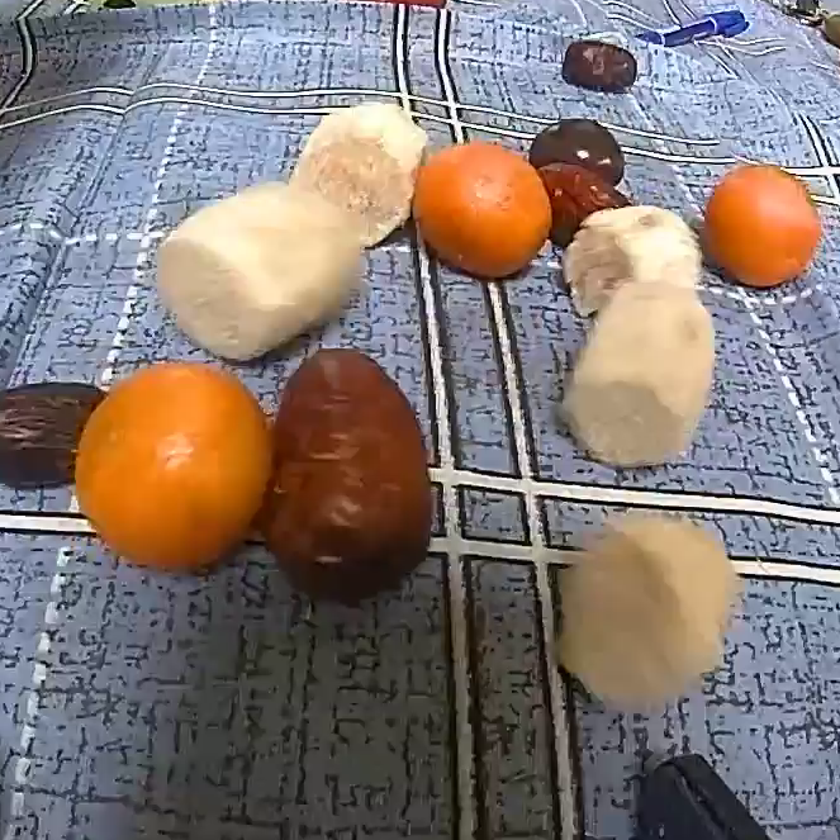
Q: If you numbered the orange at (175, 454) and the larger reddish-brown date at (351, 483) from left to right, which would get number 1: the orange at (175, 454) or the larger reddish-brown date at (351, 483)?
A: the orange
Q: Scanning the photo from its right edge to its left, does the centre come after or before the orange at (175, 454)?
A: before
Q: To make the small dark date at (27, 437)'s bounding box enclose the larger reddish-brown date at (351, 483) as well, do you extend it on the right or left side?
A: right
